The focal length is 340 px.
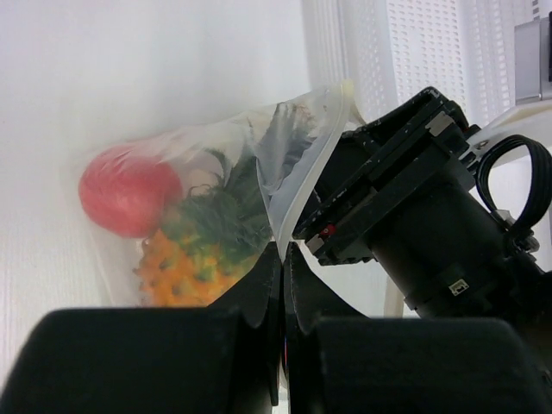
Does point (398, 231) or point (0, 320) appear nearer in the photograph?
point (398, 231)

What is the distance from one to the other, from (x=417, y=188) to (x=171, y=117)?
11.17 inches

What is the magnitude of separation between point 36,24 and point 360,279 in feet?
1.436

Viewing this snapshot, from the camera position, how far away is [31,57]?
317 mm

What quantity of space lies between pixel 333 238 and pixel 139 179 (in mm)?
232

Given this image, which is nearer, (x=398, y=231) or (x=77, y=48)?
(x=398, y=231)

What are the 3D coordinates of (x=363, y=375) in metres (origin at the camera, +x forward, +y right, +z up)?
(0.030, 0.007, -0.015)

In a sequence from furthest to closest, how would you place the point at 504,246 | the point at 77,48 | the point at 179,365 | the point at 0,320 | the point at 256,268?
the point at 77,48
the point at 0,320
the point at 504,246
the point at 256,268
the point at 179,365

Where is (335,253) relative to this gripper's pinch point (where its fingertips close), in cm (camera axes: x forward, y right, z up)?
(2.2, 2.7, -0.4)

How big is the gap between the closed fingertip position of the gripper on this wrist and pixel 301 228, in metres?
0.042

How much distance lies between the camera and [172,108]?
1.173 feet

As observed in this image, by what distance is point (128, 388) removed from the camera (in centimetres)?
3.0

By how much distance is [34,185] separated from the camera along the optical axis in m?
0.312

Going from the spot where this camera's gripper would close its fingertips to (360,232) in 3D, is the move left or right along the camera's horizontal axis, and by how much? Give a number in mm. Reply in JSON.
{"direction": "right", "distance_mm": 38}

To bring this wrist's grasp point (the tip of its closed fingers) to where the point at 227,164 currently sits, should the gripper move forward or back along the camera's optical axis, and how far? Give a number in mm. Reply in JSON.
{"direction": "forward", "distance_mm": 201}

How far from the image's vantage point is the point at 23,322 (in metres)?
0.304

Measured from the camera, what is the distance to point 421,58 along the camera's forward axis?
47.0 cm

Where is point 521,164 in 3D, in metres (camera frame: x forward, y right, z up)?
(0.532, 0.385, 0.069)

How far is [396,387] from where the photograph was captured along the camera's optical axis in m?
0.029

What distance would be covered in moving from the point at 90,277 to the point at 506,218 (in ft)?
1.119

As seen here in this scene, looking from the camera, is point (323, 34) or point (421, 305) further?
point (323, 34)

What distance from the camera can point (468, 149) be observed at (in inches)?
6.23

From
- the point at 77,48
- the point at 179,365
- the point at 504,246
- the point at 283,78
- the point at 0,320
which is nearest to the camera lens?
the point at 179,365

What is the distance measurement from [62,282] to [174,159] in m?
0.158

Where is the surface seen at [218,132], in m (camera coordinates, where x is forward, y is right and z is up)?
(0.365, -0.067, 0.081)

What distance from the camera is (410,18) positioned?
468 millimetres

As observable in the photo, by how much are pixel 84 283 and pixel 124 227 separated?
65 mm
